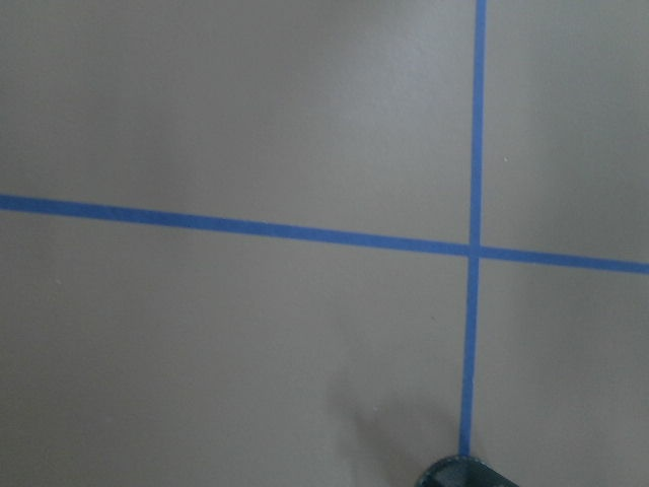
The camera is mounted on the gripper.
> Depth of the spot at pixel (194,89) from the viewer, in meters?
Roughly 0.340 m
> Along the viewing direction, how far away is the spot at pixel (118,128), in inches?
Roughly 12.8 in
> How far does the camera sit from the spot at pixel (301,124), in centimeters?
Roughly 35.8 cm
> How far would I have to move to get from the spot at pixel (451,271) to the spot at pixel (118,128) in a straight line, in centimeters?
Roughly 27.1 cm
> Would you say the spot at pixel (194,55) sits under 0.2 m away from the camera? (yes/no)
No
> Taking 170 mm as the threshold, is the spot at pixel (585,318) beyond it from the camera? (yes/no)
Yes
